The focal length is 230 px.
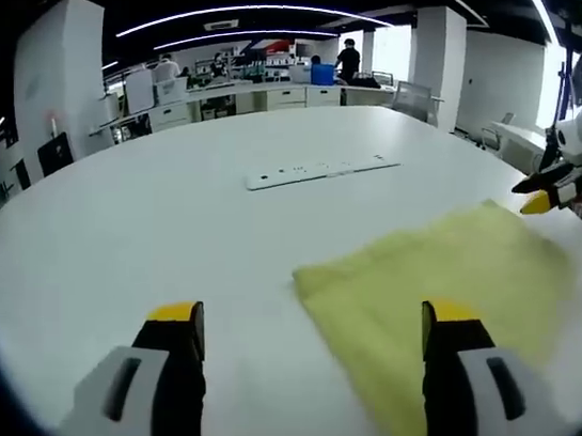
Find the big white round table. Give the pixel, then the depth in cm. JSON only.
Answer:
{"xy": [119, 236], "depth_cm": 25.0}

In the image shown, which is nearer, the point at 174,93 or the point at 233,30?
the point at 174,93

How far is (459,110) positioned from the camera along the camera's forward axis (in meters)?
3.560

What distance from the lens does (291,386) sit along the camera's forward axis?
0.403ft

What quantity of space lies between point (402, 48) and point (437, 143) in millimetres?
5604

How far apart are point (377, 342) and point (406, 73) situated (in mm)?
5878

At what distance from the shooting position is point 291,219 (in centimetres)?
27.1

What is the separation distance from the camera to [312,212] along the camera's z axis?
28.2 centimetres

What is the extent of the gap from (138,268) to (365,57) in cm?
703.2

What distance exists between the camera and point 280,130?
1.895 ft

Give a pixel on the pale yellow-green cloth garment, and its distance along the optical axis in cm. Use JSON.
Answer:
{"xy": [440, 290], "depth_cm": 16.8}

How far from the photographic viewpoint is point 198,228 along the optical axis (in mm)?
263

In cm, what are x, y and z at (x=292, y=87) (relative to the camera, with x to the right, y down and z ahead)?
(-1.2, -130.0, 198.0)

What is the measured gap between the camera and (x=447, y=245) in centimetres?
21.2

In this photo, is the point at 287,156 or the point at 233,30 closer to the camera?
the point at 287,156

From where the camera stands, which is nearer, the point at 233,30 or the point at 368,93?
the point at 368,93

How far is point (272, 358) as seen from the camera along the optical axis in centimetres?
14.1

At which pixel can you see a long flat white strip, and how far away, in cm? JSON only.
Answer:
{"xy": [321, 169], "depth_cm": 37.7}

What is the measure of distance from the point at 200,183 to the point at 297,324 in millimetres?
286

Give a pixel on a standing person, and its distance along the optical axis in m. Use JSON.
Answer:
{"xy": [349, 61], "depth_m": 3.590}

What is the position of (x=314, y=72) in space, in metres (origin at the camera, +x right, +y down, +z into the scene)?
(0.231, -1.613, 2.114)
